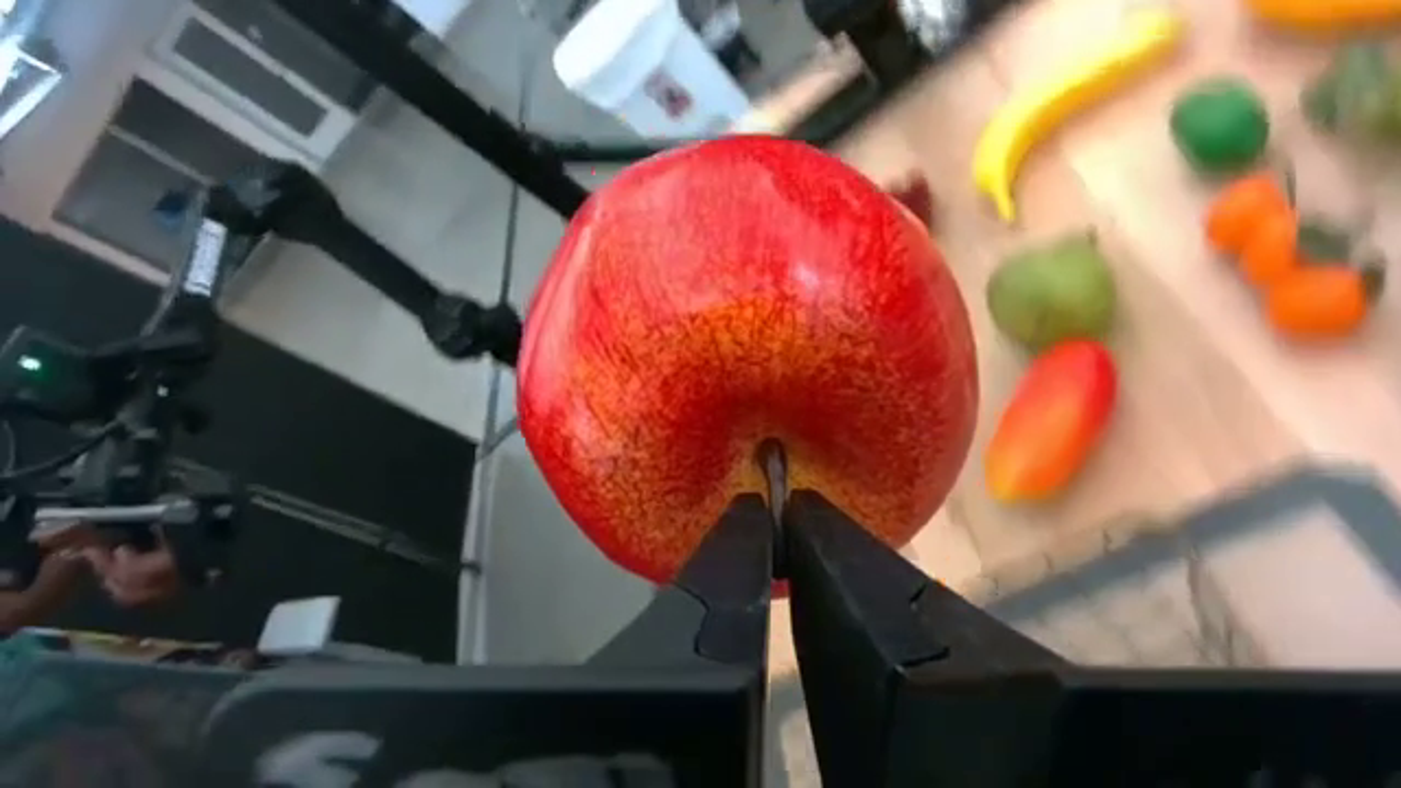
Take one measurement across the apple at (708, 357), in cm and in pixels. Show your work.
Actual size ≈ 8.0 cm
Opposite edges: (518, 387), (966, 317)
Size in the image = √((966 - 518)² + (387 - 317)²) = 453 px
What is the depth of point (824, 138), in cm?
78.1
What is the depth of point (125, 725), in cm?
137.9
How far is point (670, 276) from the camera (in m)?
0.111
